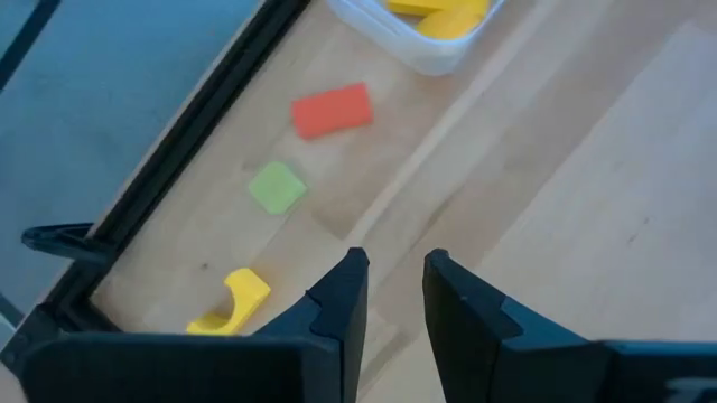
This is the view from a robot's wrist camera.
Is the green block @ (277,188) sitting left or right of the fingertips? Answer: Left.
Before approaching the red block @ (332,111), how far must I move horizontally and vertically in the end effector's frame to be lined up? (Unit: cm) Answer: 3.4 centimetres left, 2.7 centimetres up.
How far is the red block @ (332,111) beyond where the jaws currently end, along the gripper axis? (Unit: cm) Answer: Approx. 20.0 centimetres.
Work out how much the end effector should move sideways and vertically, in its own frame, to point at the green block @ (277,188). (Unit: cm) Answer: 8.1 centimetres left, 3.5 centimetres down.
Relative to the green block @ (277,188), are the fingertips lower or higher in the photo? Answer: Lower.
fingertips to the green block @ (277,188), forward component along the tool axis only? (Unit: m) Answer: Approx. 0.193 metres.
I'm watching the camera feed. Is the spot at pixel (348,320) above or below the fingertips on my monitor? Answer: Below.
